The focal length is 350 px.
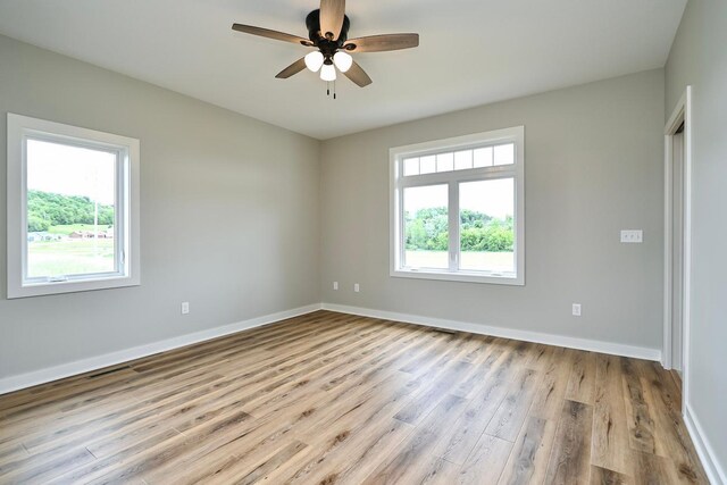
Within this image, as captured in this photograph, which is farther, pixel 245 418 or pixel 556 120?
pixel 556 120

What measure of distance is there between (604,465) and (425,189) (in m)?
3.58

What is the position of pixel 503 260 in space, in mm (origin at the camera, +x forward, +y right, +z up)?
(4164, 1689, -219)

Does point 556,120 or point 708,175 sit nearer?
point 708,175

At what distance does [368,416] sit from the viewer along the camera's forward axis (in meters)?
2.34

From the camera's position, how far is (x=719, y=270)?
1.71 meters

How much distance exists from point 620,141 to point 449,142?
181 centimetres

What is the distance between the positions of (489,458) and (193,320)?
3386 millimetres

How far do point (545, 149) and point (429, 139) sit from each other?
144 centimetres

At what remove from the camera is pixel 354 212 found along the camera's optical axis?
540 cm

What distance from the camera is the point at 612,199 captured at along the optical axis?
3484 millimetres

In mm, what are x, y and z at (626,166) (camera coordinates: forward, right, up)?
(3416, 2597, 752)

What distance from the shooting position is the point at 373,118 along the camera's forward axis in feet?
15.4

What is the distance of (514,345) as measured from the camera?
12.4ft

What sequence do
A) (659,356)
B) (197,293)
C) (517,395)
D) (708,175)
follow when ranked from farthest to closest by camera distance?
(197,293) > (659,356) > (517,395) > (708,175)

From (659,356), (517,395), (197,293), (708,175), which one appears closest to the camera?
(708,175)

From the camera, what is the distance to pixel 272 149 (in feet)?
16.1

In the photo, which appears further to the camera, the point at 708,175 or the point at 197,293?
the point at 197,293

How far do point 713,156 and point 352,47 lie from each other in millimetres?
2202

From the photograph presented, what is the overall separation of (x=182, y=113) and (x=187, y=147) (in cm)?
37

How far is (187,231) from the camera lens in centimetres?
393

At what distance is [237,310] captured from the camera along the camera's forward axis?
446 centimetres

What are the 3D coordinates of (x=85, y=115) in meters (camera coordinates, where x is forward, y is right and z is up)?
(3.14, -2.52, 1.15)
